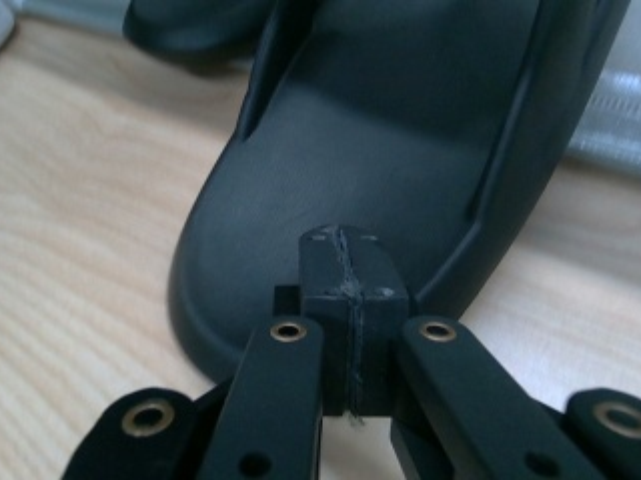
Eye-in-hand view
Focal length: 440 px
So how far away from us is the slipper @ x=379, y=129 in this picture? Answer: 0.153 m.
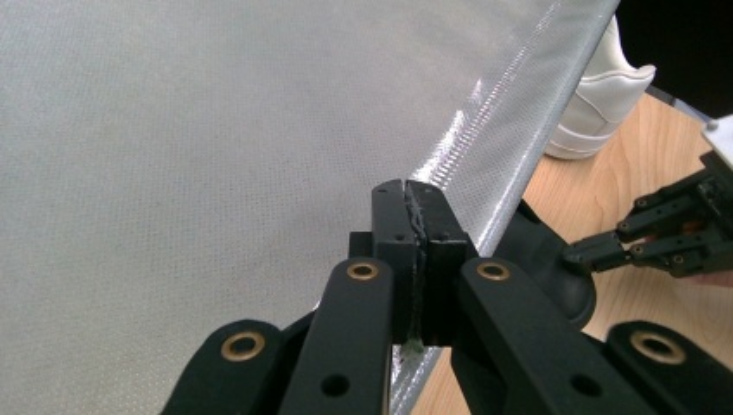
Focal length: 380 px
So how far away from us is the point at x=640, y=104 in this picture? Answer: 0.451 m.
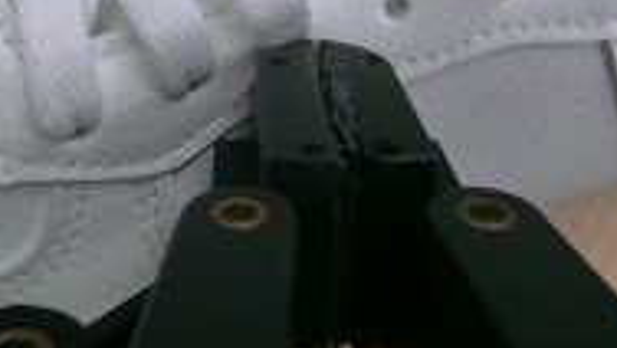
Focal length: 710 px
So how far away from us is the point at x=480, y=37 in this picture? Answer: 0.117 m.
